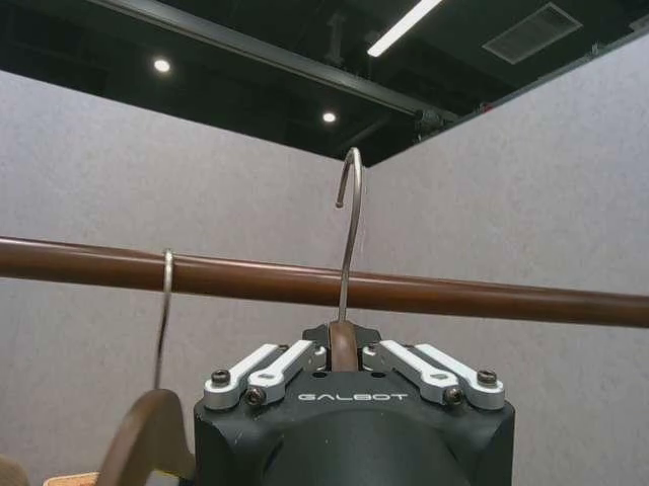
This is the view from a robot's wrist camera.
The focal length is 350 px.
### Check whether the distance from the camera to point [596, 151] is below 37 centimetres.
No.

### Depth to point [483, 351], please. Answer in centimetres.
97.9 centimetres.

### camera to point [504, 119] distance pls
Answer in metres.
0.954 metres.

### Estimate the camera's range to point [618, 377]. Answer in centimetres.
73.6 centimetres.

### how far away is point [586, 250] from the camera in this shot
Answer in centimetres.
80.3 centimetres.

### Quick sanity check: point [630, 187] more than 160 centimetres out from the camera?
No.

